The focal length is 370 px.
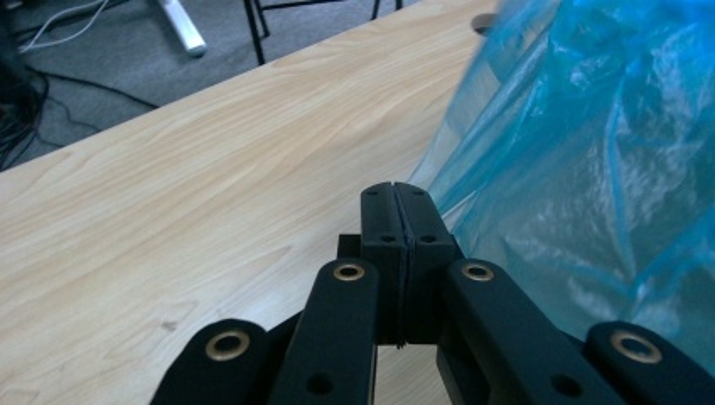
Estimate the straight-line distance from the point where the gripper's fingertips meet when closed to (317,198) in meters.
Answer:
0.179

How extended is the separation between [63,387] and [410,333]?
0.246m

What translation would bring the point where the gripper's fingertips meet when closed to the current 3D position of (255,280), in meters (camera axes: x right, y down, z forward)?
(-0.080, 0.046, 0.139)

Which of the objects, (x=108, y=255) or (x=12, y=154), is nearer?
(x=108, y=255)

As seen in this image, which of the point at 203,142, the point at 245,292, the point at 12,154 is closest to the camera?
the point at 245,292

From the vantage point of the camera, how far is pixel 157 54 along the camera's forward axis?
1343 millimetres

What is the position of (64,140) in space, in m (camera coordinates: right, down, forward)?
(-0.904, -0.192, 1.122)

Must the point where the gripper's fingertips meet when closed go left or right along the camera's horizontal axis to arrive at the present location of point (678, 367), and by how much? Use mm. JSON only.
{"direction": "right", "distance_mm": 37}

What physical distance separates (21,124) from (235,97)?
123.5 centimetres

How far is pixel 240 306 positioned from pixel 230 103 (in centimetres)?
19.6

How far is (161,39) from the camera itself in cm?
139.2

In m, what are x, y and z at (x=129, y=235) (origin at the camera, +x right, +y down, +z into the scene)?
(-0.171, 0.024, 0.272)

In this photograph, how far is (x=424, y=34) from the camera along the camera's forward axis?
397 mm

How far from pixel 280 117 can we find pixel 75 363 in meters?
0.234

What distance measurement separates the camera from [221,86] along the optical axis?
0.357 metres

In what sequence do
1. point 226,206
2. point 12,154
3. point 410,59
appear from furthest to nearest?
point 12,154 > point 410,59 > point 226,206

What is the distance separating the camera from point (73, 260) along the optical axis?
26.2 cm

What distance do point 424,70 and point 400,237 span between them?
31.9 cm

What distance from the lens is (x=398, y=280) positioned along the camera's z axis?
0.082 metres

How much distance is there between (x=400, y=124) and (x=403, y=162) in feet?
0.144

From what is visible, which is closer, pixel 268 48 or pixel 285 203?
pixel 285 203

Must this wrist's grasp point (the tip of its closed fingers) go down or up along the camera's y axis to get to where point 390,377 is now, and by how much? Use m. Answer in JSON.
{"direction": "down", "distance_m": 0.097}

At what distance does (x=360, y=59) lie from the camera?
0.375 metres

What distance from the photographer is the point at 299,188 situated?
293 mm

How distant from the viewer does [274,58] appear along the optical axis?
131.8 centimetres

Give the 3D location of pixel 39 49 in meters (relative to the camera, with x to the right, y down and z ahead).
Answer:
(-1.190, -0.574, 1.363)
